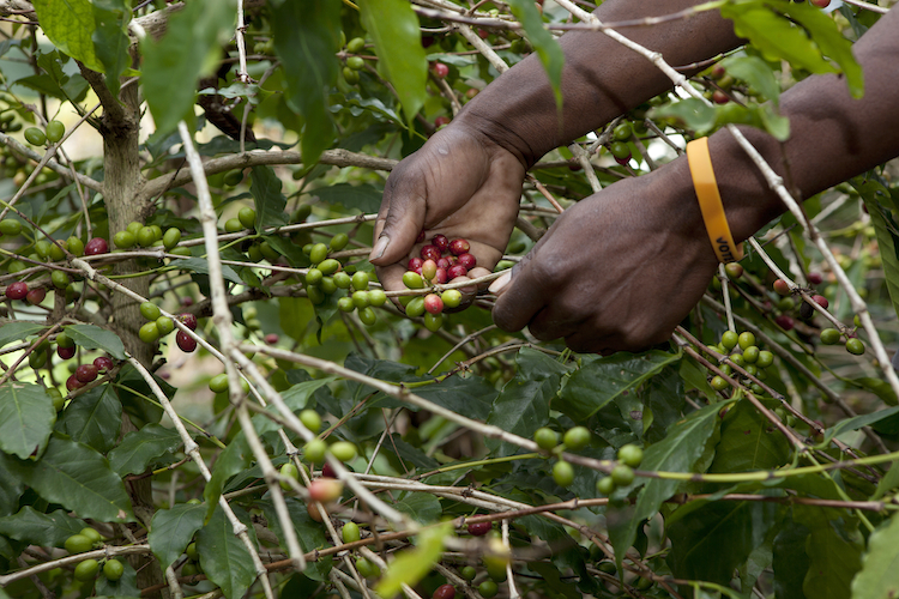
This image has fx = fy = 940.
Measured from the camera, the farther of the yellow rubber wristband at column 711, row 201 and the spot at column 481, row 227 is the spot at column 481, row 227.
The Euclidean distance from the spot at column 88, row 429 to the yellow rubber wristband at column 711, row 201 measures 38.7 centimeters.
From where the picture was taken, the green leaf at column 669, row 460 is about 46.8 centimeters away.
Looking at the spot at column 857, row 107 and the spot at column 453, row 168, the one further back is the spot at column 453, row 168.
